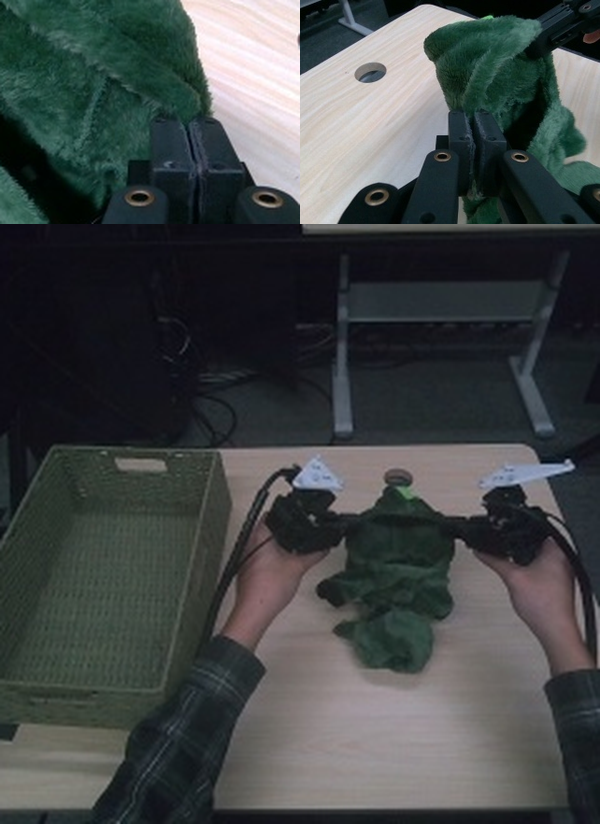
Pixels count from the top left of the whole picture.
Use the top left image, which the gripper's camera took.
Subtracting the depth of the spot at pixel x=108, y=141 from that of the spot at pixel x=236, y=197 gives -39 millimeters.
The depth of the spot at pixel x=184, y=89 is 98 millimeters.
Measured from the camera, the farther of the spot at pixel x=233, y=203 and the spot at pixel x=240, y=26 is the spot at pixel x=240, y=26.
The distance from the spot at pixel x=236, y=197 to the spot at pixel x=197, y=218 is 12 millimeters.
